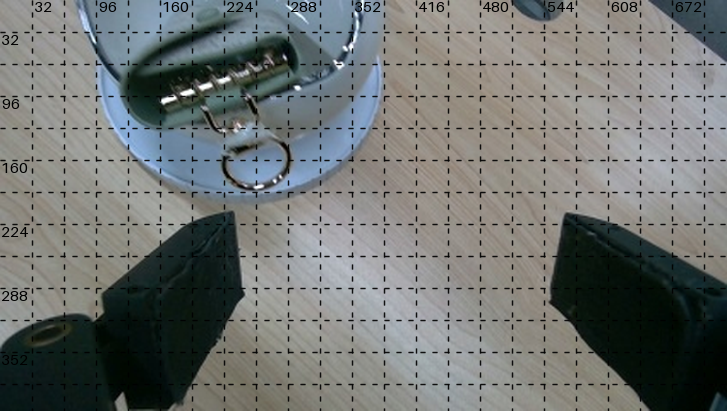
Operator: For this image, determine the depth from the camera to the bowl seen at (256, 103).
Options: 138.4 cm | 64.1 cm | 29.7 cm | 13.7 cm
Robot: 13.7 cm
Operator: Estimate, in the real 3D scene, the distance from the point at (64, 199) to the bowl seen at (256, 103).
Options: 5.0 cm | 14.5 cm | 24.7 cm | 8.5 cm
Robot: 14.5 cm
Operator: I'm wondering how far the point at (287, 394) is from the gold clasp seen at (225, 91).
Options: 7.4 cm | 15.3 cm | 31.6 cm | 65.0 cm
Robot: 15.3 cm
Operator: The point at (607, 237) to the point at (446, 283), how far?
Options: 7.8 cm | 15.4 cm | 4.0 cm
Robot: 15.4 cm
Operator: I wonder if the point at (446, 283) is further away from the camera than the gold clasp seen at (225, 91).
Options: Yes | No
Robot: Yes
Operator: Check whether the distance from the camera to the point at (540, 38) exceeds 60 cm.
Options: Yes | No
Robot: No
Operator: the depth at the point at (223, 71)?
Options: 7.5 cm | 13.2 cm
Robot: 13.2 cm
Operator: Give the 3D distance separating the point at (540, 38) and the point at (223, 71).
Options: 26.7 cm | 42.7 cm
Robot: 26.7 cm
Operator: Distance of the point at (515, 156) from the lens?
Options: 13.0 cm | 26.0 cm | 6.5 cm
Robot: 26.0 cm
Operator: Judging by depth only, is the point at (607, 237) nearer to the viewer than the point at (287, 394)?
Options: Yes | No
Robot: Yes
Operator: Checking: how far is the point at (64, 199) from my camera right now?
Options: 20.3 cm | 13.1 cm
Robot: 20.3 cm
